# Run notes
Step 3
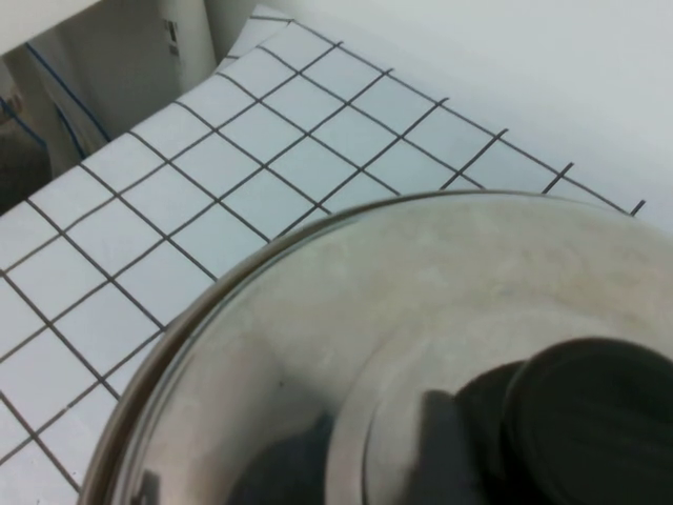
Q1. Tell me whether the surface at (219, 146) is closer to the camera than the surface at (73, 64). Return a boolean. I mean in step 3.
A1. True

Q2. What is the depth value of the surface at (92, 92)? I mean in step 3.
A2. Looking through the camera, the surface at (92, 92) is about 88 centimetres away.

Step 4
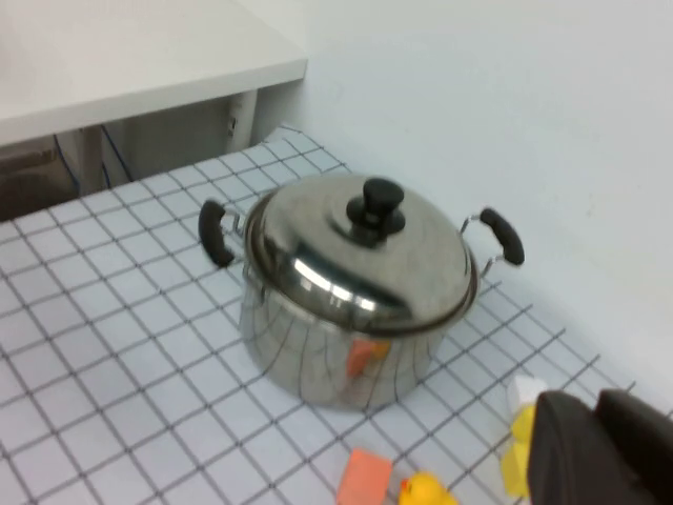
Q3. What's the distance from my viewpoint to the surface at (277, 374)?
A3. From the viewpoint of this photo, the surface at (277, 374) is 61 centimetres away.

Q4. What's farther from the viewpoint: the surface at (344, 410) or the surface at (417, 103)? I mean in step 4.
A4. Of the surface at (344, 410) and the surface at (417, 103), the more distant from the viewpoint is the surface at (417, 103).

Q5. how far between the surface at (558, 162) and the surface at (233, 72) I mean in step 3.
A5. In the real scene, the surface at (558, 162) and the surface at (233, 72) are separated by 23 centimetres, point to point.

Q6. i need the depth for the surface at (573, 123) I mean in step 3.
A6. The range from the camera to the surface at (573, 123) is 41 centimetres.

